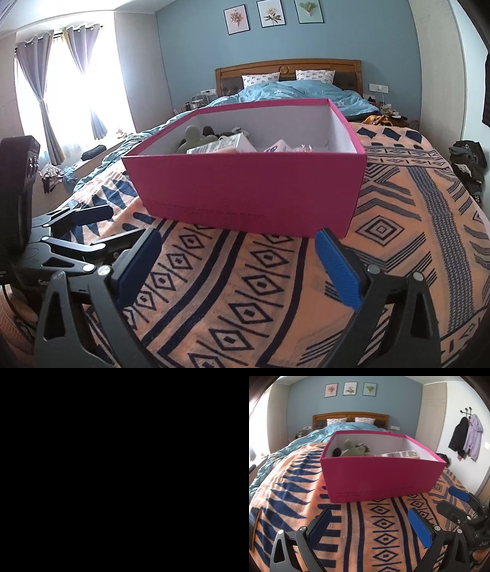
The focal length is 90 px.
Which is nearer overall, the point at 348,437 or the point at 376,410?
the point at 348,437

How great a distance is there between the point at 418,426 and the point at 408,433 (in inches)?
14.55

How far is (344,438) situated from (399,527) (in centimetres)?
33.3

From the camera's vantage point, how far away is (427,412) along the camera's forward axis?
1375 mm

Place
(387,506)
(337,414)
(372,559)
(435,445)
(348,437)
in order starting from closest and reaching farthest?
(372,559)
(387,506)
(348,437)
(435,445)
(337,414)

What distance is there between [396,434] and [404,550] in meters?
0.391

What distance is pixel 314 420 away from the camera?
151.7 centimetres

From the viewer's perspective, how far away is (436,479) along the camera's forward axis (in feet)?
0.712

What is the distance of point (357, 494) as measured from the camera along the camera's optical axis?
0.184m

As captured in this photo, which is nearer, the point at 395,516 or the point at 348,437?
the point at 395,516

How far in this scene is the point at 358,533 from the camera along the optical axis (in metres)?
0.147

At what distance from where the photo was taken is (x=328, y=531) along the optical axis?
0.455 feet

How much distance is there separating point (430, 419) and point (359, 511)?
2.296 meters

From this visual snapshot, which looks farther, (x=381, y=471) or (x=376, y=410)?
(x=376, y=410)

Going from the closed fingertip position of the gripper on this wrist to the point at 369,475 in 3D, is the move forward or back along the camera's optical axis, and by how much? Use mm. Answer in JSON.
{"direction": "forward", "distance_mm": 26}

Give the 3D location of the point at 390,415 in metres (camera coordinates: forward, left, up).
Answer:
(1.734, -0.465, 1.564)

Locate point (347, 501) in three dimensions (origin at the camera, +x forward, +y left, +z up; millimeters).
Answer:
(193, 49, -40)

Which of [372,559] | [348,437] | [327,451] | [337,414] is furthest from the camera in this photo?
[337,414]

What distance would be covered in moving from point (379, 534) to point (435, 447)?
2.011 m

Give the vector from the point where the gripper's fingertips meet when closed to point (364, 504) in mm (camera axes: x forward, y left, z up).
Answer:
(67, 12, -13)

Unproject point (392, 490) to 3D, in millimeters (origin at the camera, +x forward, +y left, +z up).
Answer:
(199, -49, -18)

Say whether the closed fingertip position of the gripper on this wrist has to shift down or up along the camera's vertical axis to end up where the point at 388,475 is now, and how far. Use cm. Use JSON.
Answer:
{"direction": "up", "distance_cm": 4.7}

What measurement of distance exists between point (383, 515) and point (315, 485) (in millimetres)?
183

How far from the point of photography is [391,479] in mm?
174

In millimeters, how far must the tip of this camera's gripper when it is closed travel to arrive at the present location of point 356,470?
59

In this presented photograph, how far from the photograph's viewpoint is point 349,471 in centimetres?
14.4

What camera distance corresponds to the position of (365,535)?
145 mm
